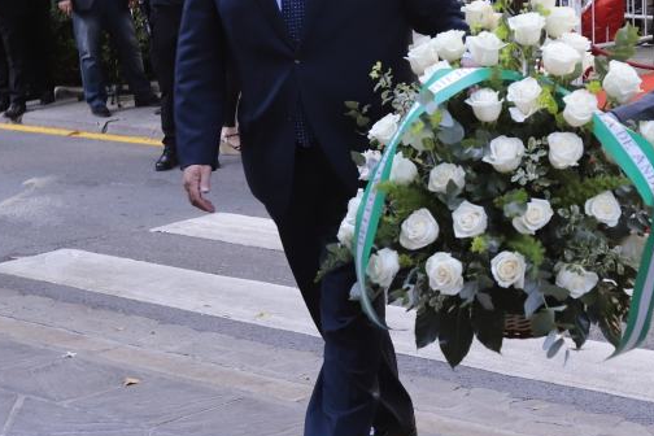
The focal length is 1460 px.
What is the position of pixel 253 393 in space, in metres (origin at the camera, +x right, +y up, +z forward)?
(-0.27, -0.67, 5.70)

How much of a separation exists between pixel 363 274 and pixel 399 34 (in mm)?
890

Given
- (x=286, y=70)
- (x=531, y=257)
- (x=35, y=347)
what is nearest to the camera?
(x=531, y=257)

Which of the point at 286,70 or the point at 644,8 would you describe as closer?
the point at 286,70

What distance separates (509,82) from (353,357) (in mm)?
998

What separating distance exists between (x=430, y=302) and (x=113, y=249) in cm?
564

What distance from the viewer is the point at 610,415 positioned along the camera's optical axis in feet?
18.4

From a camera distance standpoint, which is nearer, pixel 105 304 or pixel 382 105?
pixel 382 105

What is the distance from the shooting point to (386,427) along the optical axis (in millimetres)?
4924

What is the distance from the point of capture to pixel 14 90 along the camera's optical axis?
14785 millimetres

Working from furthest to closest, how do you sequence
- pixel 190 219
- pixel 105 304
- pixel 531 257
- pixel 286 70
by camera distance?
pixel 190 219, pixel 105 304, pixel 286 70, pixel 531 257

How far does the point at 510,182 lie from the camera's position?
3678mm

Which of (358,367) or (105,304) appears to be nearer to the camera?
(358,367)

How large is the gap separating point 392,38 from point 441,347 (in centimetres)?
103

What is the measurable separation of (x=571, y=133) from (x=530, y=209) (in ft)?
0.80

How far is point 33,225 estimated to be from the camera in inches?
394

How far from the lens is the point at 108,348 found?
6.66m

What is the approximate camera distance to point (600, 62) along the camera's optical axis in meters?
3.92

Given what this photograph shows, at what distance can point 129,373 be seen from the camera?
238 inches

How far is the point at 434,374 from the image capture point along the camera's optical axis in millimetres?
6347

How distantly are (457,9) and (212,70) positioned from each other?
0.78 metres

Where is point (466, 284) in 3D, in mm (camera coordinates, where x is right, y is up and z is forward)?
(350, -168, 3667)

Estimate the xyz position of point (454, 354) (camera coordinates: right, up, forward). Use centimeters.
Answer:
(33, -35, 379)
